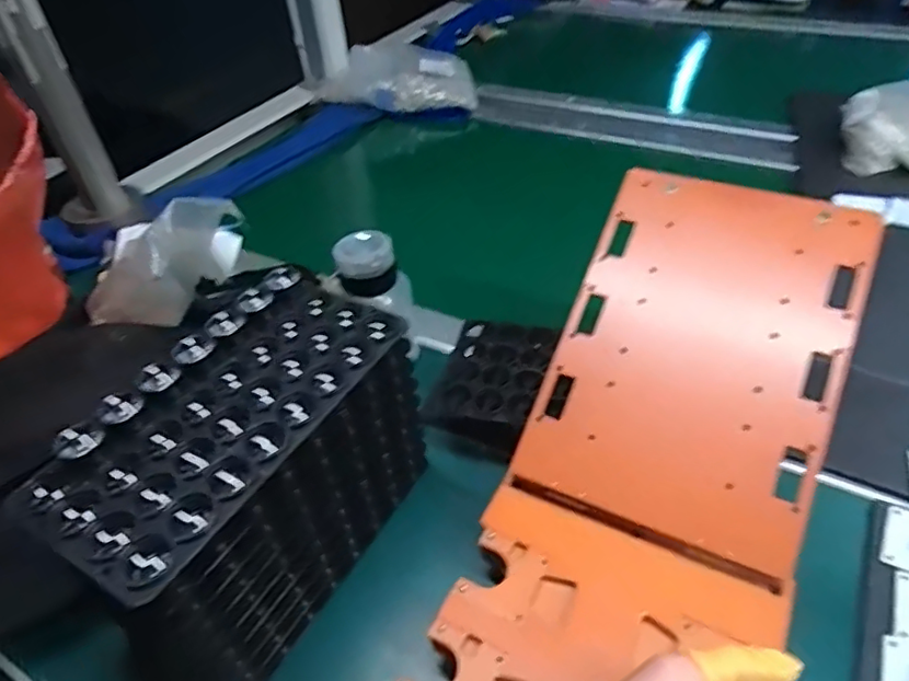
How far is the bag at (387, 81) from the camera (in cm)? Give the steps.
Endpoints: (318, 88), (477, 97)
Real span: about 25.0 cm
Apparent span = sqrt((477 - 318)^2 + (97 - 88)^2) = 159 px
Focal length: about 620 px
Depth = focal length * real span / apparent span = 620 * 25.0 / 159 = 97.5 cm
